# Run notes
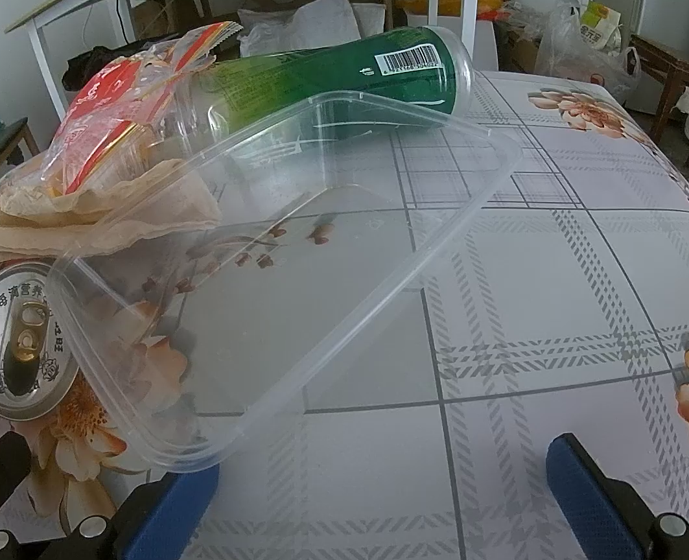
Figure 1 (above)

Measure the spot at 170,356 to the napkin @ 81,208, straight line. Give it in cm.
About 6.5 cm.

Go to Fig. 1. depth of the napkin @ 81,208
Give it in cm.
About 11.7 cm.

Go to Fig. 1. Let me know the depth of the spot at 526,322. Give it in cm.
About 13.6 cm.

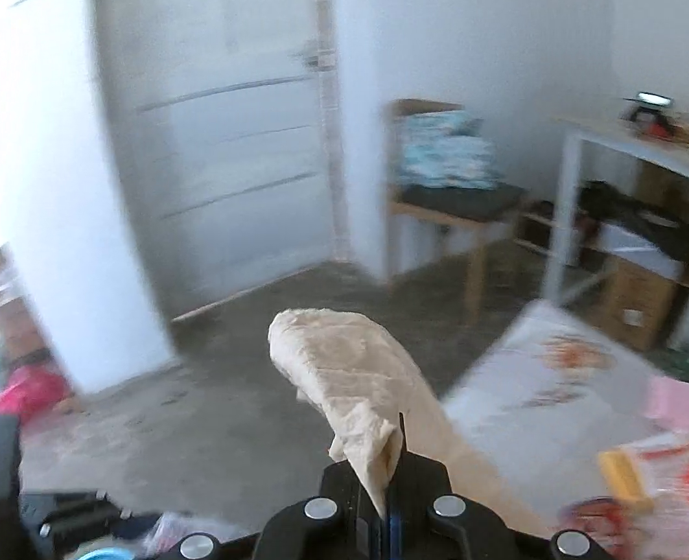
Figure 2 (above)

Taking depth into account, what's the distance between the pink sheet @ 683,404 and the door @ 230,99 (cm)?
About 145.2 cm.

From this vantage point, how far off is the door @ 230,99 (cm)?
About 125.3 cm.

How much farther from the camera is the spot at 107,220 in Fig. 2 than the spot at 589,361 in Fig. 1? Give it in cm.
86.9 cm.

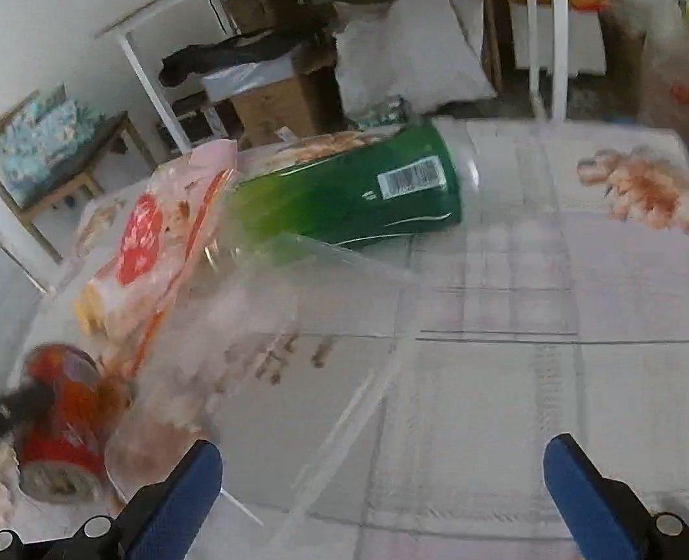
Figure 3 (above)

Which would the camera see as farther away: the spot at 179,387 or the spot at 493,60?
The spot at 493,60.

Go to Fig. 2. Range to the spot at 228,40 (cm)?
About 114.4 cm.

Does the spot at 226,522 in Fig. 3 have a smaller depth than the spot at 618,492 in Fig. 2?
Yes.

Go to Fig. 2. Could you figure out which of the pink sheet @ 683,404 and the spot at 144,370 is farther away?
The spot at 144,370.

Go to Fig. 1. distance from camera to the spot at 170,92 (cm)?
About 15.0 cm.

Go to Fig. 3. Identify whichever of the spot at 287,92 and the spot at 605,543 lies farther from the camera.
The spot at 287,92.

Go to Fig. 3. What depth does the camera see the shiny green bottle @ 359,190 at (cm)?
About 20.6 cm.

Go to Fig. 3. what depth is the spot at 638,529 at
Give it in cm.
About 5.0 cm.

